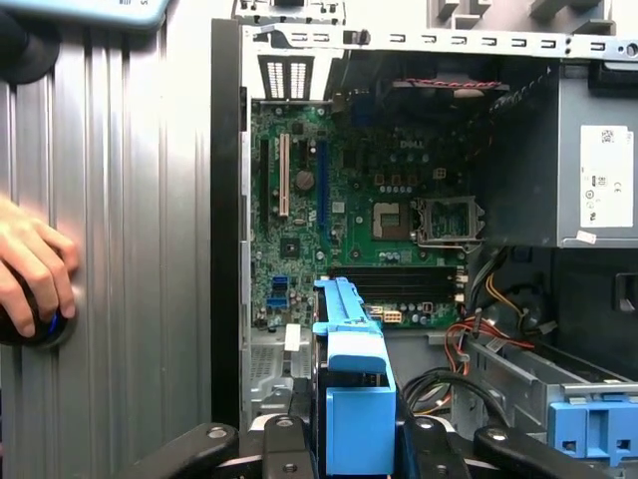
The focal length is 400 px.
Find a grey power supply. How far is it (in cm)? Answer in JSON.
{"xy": [534, 170], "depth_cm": 32.8}
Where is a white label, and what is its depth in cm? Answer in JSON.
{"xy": [606, 179], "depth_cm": 30.0}
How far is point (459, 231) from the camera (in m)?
0.43
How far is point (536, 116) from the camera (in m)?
0.33
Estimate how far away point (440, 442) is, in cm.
9.8
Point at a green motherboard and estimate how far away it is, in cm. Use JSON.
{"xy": [379, 210], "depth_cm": 42.9}
